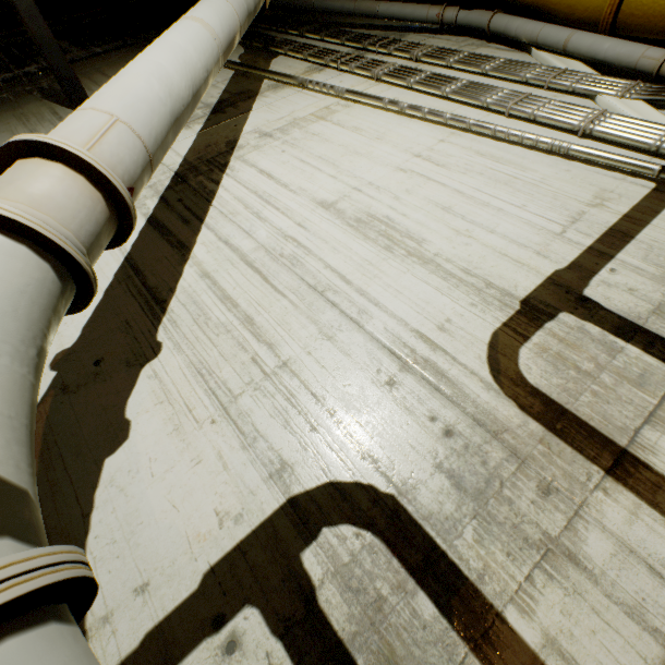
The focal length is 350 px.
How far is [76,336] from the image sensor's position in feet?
8.62

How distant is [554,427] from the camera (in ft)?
6.25

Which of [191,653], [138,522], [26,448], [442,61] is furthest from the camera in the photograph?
[442,61]

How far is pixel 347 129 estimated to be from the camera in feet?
14.3

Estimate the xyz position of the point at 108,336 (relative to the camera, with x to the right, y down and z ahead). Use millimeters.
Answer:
(-1691, 28, 2598)

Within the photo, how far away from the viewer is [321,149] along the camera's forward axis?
410 cm

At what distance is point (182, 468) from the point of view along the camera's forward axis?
1942 millimetres

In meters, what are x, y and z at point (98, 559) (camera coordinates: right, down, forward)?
(-1.15, 1.12, 1.70)

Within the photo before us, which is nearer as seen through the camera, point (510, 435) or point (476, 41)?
point (510, 435)

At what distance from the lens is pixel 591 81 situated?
419cm

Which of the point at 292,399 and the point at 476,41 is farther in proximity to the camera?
the point at 476,41

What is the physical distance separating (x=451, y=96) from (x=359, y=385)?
4274 millimetres

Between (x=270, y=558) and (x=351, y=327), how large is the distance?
1425 mm

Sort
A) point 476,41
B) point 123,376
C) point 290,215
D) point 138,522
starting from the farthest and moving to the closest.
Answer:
point 476,41 > point 290,215 > point 123,376 > point 138,522

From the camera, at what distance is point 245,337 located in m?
2.47

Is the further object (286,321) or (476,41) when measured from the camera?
(476,41)

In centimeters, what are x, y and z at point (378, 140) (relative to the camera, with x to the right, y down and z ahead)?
(54, -227, 411)

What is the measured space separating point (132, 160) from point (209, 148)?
2774 millimetres

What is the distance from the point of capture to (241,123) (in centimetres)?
478

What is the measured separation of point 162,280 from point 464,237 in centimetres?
256

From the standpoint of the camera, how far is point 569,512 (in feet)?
5.44

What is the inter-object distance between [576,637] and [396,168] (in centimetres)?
373

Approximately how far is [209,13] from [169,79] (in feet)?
5.18
